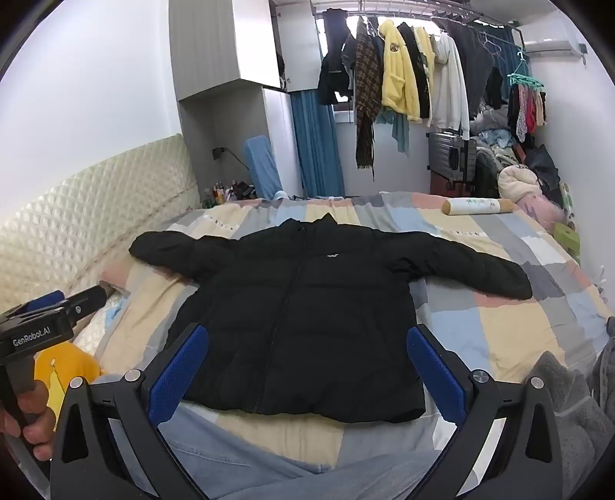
Relative to the camera, is point [307, 130] farther off than point [178, 300]? True or false?
true
Please compute the straight-line distance between point [429, 96] and point [383, 138].
about 1.14m
How long would a straight line from point [307, 130] to point [499, 190] be?
about 1.83m
what depth is point [499, 190] at
about 1.38m
Can you tell how far point [383, 138] is from the camera?
about 2.07m
